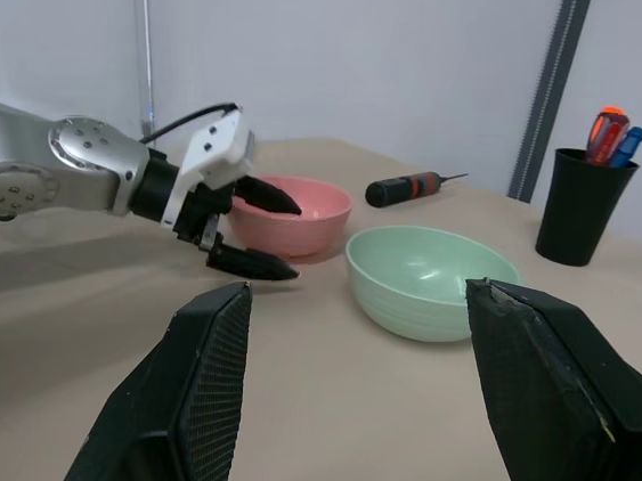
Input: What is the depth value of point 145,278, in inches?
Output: around 14.1 in
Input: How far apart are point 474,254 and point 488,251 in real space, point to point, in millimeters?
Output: around 12 mm
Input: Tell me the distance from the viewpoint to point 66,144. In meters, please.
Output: around 0.303 m
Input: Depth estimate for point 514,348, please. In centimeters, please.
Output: around 7.5 cm
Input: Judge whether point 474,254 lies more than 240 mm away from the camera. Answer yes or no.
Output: yes
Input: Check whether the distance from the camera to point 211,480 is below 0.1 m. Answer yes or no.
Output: yes
